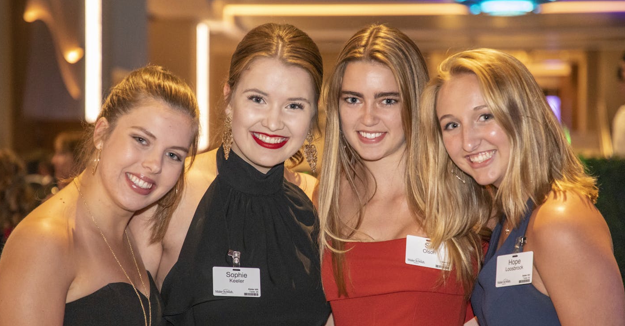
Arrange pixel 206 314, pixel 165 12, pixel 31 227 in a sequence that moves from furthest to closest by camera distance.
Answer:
pixel 165 12 → pixel 206 314 → pixel 31 227

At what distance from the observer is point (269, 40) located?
7.57 feet

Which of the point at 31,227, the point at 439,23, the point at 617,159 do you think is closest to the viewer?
the point at 31,227

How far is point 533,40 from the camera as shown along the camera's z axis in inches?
457

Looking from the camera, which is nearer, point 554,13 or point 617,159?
point 617,159

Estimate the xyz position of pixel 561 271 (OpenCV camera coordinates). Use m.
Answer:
(0.73, 0.32, 1.75)

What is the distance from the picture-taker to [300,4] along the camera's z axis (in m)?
9.00

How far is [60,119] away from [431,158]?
18.8 feet

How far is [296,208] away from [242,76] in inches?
23.3

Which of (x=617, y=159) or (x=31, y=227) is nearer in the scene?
(x=31, y=227)

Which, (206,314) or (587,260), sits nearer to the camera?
(587,260)

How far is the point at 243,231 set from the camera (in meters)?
2.31

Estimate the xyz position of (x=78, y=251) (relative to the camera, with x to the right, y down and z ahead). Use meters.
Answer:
(-0.71, 0.27, 1.81)

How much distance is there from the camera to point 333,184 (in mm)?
2543

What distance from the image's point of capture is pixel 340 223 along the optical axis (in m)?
2.46

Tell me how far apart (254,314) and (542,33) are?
10.3 metres

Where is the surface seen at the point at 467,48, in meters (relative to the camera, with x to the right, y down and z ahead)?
(0.59, -0.43, 2.27)

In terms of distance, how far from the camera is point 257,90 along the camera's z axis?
88.9 inches

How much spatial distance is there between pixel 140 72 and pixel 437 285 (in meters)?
1.33

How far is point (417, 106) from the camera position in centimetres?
238

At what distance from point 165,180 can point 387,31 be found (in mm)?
1086

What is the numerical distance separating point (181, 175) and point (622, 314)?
151 centimetres

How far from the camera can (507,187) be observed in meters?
1.97
